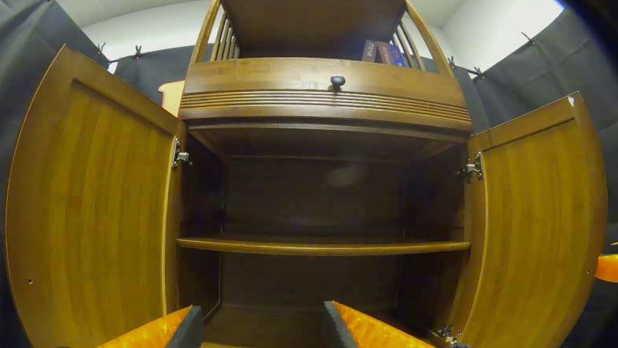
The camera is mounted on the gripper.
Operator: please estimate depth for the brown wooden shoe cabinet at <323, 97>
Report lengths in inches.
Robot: around 17.0 in
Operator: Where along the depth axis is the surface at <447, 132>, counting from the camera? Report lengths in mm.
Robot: around 446 mm
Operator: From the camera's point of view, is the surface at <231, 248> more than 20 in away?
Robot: no
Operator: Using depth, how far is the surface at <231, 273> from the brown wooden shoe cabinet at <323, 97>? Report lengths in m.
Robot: around 0.636 m
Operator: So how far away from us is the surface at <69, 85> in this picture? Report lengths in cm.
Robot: around 14.6 cm
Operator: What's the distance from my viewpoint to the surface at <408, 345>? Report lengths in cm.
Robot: around 8.4 cm
